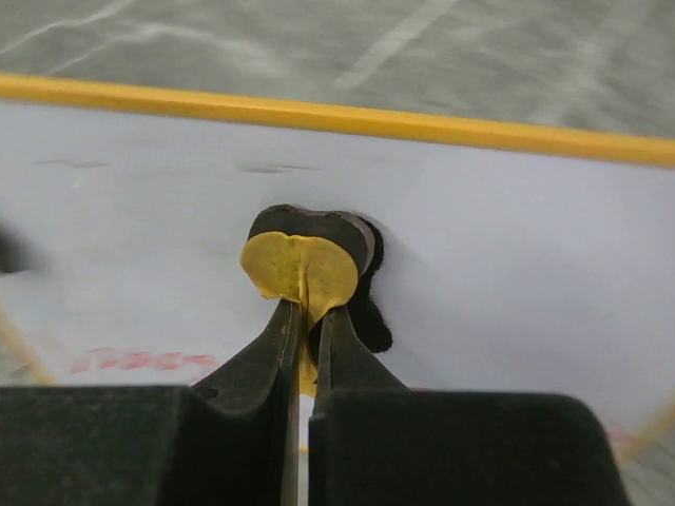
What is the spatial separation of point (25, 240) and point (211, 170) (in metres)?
0.08

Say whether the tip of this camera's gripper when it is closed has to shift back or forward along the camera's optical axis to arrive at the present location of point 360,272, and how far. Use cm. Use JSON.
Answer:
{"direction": "back", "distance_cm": 2.4}

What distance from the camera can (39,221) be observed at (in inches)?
6.06

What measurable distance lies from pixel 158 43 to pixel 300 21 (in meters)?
0.09

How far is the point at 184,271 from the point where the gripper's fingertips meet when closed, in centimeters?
5.0

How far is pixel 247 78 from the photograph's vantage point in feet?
0.93

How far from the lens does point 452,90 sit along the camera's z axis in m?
0.26

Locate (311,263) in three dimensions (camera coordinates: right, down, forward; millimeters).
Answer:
(-7, 3, 125)

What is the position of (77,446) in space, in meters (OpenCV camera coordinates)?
(-0.018, 0.013, 0.031)

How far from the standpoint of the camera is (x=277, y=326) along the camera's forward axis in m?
0.11

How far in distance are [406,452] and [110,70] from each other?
1.103ft

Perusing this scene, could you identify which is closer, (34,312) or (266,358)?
(266,358)

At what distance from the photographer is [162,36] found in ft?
0.96

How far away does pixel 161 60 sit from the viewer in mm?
292

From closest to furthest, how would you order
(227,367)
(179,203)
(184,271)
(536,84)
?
(227,367)
(179,203)
(184,271)
(536,84)

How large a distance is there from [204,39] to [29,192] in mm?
183

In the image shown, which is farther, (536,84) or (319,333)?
(536,84)

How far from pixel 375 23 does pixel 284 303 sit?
20.9 cm

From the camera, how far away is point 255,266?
0.422 ft

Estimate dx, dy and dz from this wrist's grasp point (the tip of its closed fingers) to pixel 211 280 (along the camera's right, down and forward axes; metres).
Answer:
(-0.038, -0.008, 0.014)

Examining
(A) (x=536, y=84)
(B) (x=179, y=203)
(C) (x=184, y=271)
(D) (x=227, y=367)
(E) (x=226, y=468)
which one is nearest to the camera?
(E) (x=226, y=468)

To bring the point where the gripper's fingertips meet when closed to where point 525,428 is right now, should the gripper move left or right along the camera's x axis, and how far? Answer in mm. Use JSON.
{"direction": "right", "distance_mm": 20}

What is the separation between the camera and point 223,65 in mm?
285

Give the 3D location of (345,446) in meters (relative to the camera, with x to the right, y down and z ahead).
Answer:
(0.001, 0.013, 0.031)

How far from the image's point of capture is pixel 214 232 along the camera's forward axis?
14.6 centimetres

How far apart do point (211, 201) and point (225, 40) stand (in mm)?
192

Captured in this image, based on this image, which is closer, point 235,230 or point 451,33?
point 235,230
